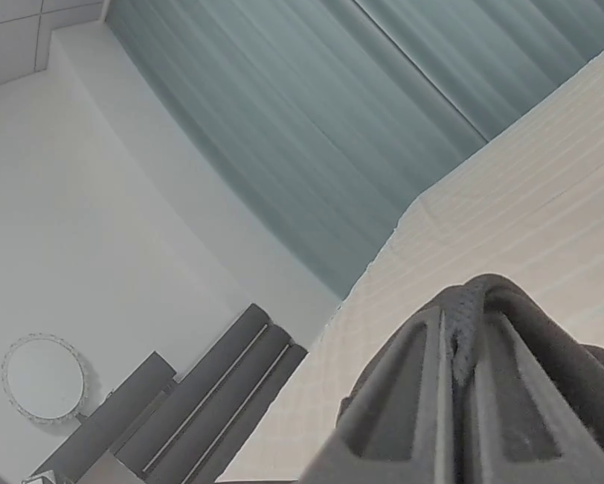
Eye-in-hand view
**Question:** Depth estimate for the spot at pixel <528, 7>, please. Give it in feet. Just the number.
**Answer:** 3.7

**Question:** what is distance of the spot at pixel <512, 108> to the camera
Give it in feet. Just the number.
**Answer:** 4.7

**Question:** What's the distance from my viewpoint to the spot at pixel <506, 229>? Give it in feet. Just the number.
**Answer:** 2.2

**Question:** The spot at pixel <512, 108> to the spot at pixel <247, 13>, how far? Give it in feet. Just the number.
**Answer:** 5.0

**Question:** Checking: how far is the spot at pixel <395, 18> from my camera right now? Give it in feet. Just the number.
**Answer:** 4.9

